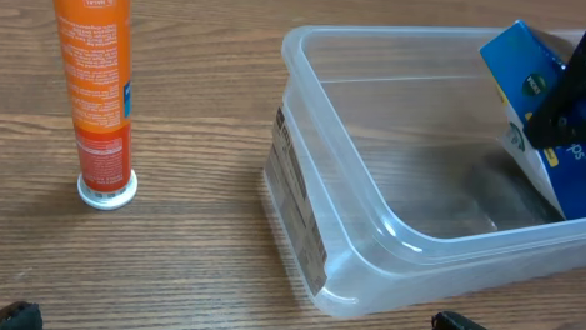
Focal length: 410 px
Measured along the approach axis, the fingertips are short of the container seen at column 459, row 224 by 17cm.
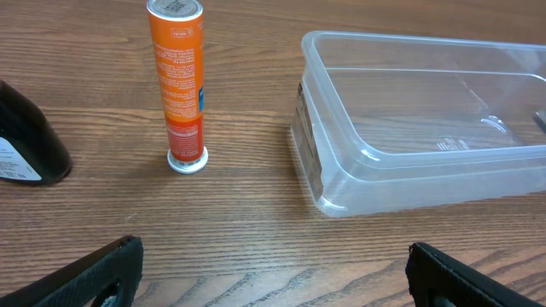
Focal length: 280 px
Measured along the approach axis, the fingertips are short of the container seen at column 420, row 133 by 23cm.
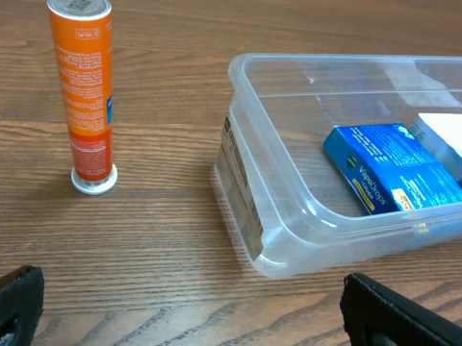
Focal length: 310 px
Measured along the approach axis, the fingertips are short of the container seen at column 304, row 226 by 6cm.
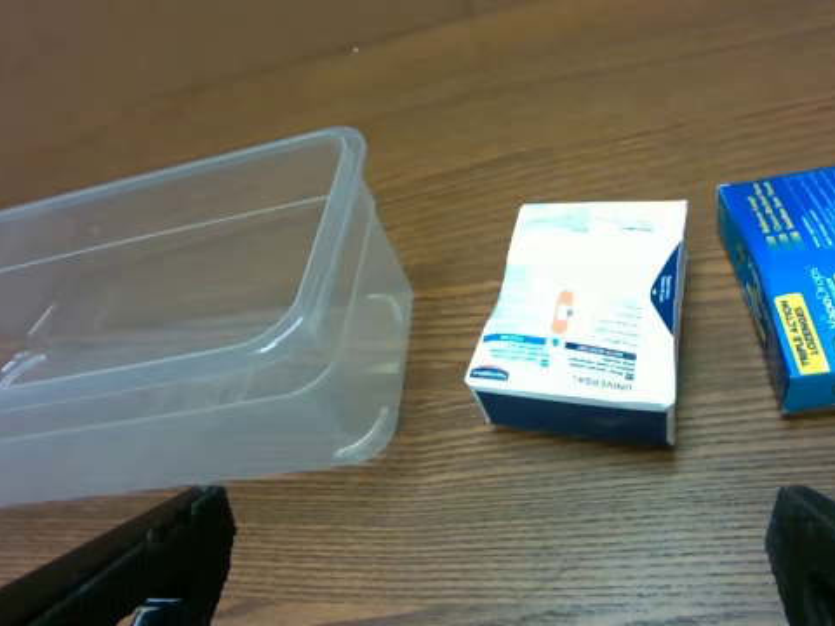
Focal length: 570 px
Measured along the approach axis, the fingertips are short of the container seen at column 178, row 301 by 24cm.
